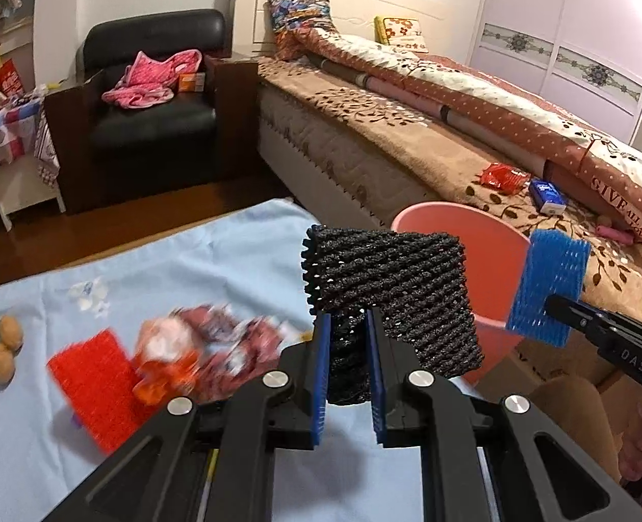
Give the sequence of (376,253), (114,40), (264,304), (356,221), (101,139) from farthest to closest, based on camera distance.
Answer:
(114,40), (101,139), (356,221), (264,304), (376,253)

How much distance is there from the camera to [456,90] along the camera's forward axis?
69.2cm

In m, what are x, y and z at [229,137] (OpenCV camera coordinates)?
(-0.397, -0.515, 1.218)

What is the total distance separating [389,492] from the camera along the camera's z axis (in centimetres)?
17.6

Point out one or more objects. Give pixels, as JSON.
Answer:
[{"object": "black foam net", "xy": [390, 290]}, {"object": "blue net", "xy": [548, 285]}]

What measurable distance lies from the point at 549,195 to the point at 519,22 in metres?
2.77

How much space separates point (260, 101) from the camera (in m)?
1.21

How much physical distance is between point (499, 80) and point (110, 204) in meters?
2.43

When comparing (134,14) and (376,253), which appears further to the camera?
(134,14)

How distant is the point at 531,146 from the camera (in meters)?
0.55

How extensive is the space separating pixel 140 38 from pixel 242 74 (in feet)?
2.33

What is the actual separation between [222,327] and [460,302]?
0.15 m

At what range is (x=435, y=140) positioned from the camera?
0.65 metres

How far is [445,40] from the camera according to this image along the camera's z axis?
80.55 inches

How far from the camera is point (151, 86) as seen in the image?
108.7cm

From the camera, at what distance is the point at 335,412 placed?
225mm

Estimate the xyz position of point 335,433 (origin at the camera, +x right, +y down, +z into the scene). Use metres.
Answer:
(0.008, 0.130, 0.211)

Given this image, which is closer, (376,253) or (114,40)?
(376,253)
